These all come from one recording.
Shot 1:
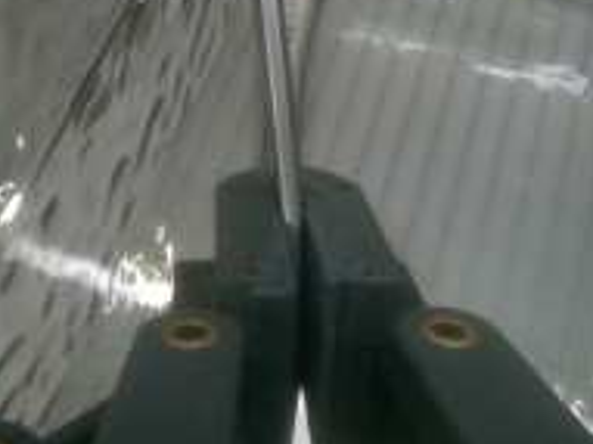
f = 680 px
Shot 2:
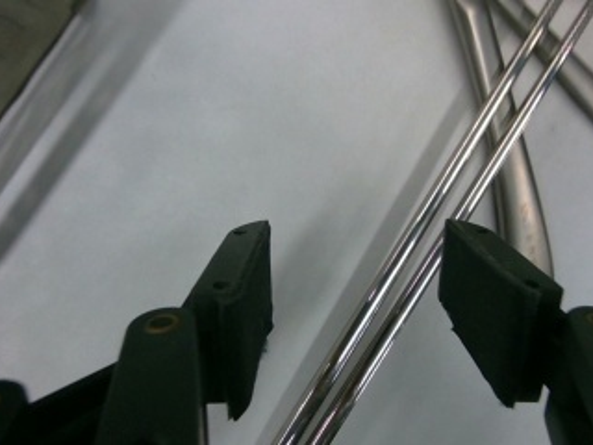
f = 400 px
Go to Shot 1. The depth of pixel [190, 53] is twenty centimetres.
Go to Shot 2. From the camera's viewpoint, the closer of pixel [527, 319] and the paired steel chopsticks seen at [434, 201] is pixel [527, 319].
